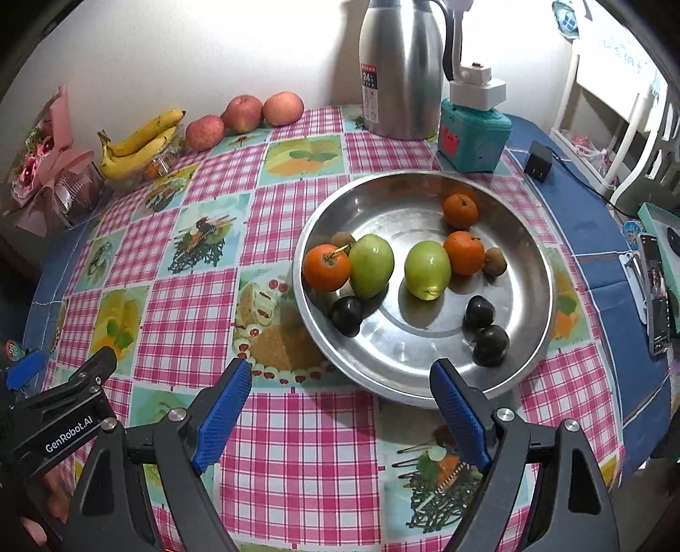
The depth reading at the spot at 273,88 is 0.38 m.
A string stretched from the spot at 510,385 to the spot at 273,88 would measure 0.58 m.
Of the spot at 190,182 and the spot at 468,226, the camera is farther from the spot at 190,182.
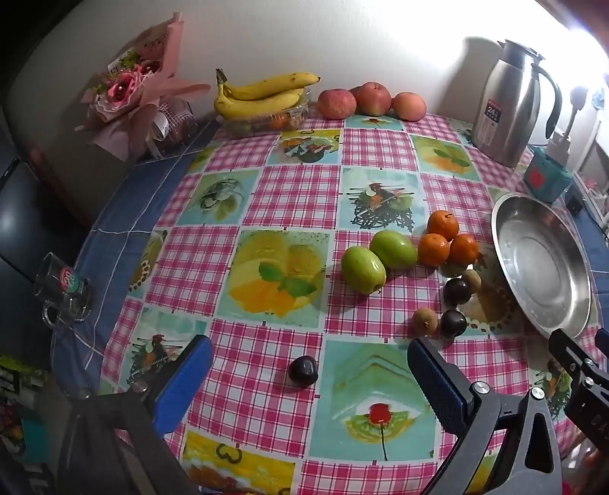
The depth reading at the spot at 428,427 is 0.16 m.
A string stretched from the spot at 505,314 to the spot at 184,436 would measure 0.38 m.
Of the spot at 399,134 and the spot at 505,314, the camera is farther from the spot at 399,134.
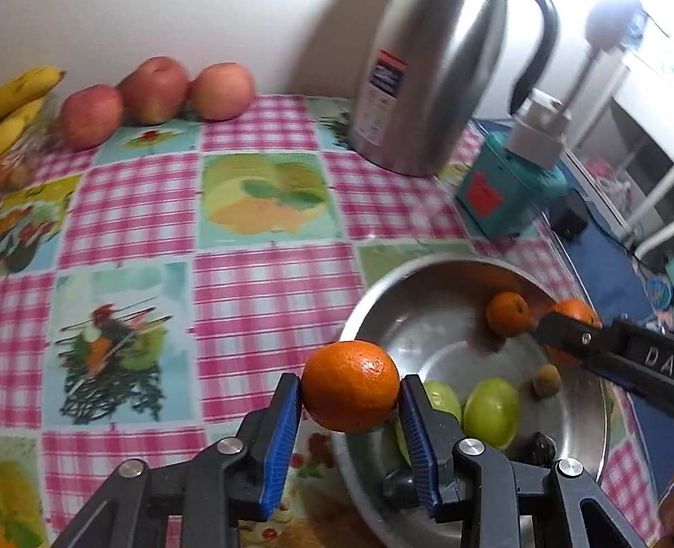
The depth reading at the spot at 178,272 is 0.23 m.
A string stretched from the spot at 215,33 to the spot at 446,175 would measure 0.32 m.
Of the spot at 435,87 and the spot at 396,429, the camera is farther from the spot at 435,87.
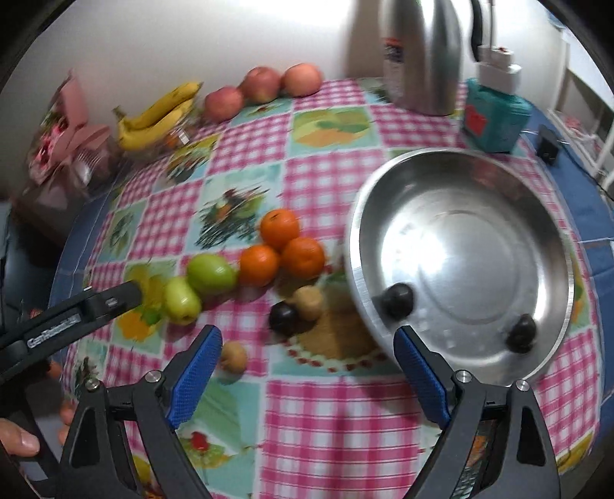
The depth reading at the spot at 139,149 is 0.35 m.
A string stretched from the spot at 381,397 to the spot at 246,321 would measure 0.13 m.
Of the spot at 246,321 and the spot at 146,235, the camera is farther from the spot at 146,235.
